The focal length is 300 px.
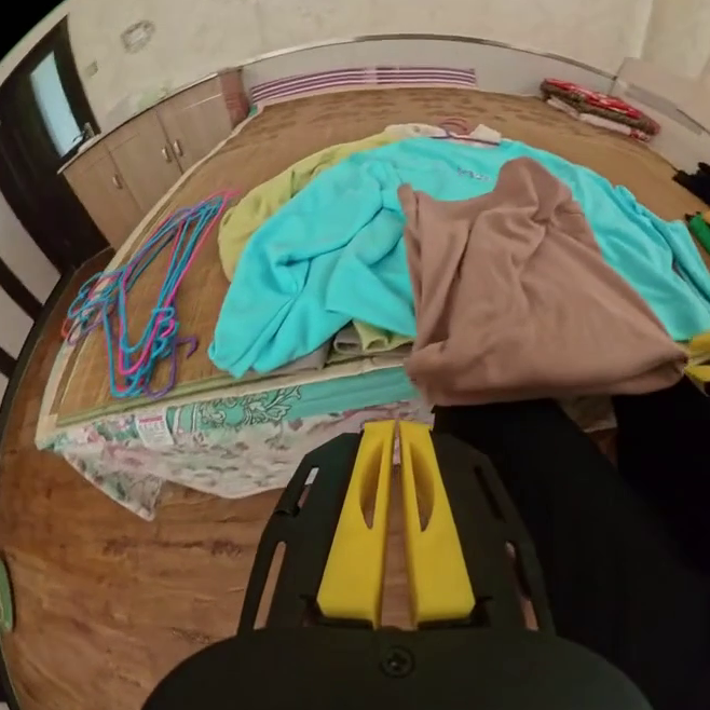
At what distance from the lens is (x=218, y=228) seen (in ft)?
1.791

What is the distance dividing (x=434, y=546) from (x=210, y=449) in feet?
1.302

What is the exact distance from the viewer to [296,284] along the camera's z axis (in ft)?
1.103

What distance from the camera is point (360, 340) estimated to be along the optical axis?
30.5cm

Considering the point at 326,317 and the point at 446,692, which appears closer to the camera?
the point at 446,692

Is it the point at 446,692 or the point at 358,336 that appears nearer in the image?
the point at 446,692

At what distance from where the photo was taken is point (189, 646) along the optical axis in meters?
0.623

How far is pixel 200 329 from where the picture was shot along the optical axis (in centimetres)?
39.7

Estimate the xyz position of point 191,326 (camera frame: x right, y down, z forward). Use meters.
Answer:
(-0.228, -0.048, 0.404)

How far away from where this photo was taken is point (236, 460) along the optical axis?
16.71 inches

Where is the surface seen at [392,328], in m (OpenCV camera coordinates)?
(0.033, -0.024, 0.275)

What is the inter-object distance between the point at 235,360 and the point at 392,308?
0.505ft

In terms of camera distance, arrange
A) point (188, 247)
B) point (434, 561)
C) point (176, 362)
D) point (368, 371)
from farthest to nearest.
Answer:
point (188, 247), point (176, 362), point (368, 371), point (434, 561)

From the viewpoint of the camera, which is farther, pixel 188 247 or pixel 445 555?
pixel 188 247

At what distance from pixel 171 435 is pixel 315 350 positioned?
0.706 feet

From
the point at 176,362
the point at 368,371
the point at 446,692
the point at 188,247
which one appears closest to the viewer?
the point at 446,692

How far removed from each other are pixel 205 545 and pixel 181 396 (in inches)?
30.30

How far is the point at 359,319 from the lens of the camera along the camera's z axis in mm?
277

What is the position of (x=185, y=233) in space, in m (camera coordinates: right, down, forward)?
(-0.345, -0.257, 0.563)

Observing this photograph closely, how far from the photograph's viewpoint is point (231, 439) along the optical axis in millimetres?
366

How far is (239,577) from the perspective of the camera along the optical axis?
2.387ft
